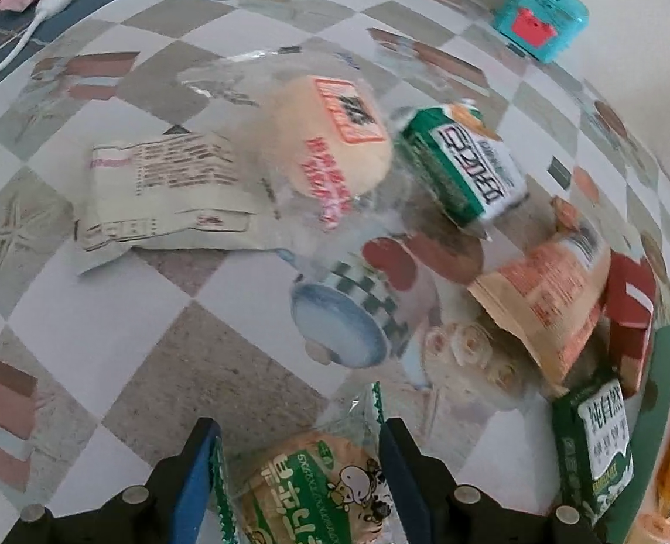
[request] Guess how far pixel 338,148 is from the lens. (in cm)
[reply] 11.9 centimetres.
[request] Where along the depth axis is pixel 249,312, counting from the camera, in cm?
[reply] 13.4 centimetres.
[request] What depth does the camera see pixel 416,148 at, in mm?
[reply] 159 millimetres.
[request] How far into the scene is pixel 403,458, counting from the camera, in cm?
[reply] 8.7 centimetres.
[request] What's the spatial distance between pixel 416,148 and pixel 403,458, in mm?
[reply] 131 millimetres.
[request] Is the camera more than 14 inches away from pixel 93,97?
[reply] No.
